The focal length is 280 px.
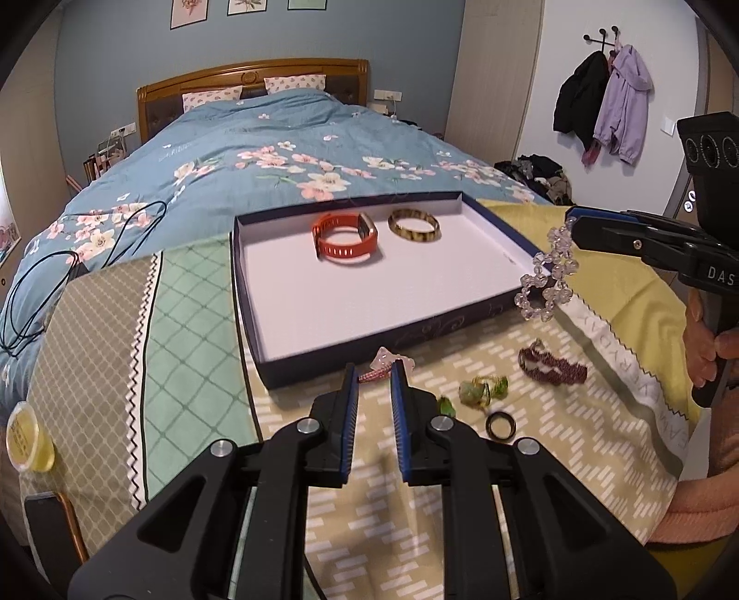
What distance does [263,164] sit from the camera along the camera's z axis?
1.903 feet

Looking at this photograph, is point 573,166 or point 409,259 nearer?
point 409,259

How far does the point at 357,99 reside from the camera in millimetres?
1834

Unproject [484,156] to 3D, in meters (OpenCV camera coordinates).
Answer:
(0.933, -1.174, 2.036)

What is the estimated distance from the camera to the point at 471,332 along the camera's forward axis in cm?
22.2

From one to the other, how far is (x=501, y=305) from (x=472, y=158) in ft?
3.331

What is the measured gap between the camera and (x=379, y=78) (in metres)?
1.857

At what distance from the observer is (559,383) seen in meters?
0.187

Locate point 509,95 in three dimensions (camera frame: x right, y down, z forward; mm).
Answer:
(1029, -1521, 1559)

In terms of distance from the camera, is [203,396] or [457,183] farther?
[457,183]

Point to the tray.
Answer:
[257,318]

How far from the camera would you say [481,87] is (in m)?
1.765

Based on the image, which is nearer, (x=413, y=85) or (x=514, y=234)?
(x=514, y=234)

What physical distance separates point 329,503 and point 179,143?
1453 mm

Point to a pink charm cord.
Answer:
(375, 374)

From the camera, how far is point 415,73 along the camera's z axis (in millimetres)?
1895

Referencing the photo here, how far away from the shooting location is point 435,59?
5.993 feet

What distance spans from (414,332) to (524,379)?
0.098 metres

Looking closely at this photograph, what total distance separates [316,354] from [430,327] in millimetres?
81
